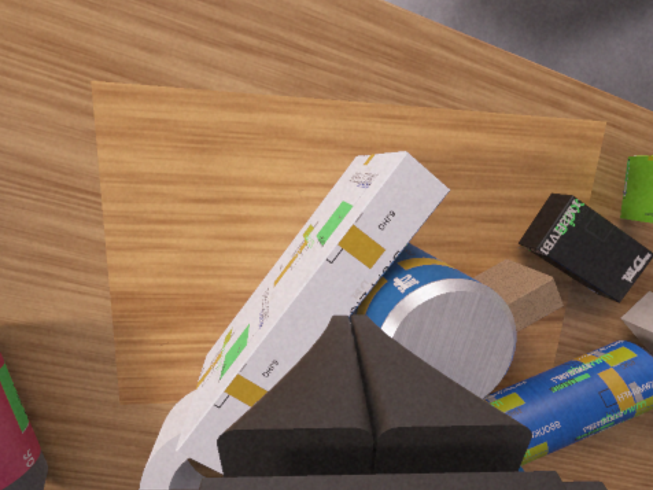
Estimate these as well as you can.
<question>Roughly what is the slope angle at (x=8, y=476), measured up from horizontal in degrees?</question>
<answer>56°</answer>
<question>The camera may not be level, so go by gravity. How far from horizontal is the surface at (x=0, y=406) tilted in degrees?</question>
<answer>79°</answer>
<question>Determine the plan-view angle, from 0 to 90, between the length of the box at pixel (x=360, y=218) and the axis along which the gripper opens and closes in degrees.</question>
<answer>52°</answer>
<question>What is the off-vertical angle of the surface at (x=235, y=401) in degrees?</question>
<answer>90°</answer>
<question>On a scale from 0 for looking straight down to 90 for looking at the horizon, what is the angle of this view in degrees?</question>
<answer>14°</answer>
